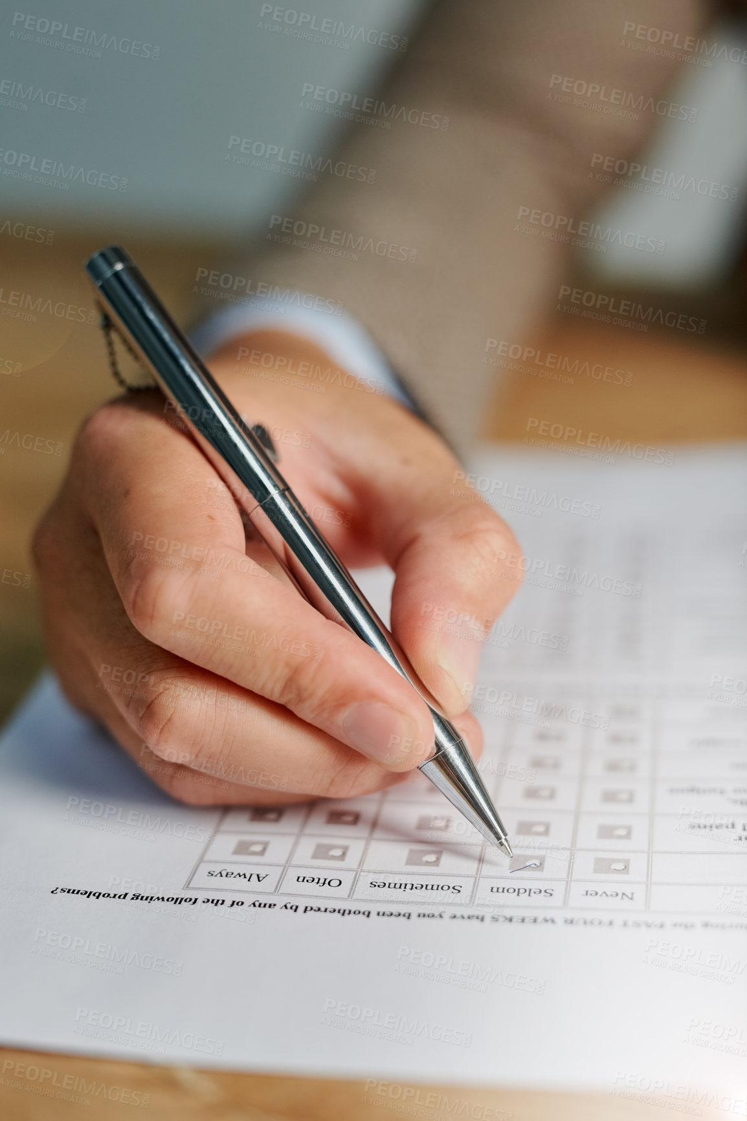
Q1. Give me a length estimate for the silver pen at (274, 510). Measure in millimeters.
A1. Roughly 123 mm at its longest.

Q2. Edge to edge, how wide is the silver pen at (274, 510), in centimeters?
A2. About 0.8 cm across.

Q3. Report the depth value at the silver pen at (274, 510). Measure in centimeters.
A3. Close to 23.6 cm.

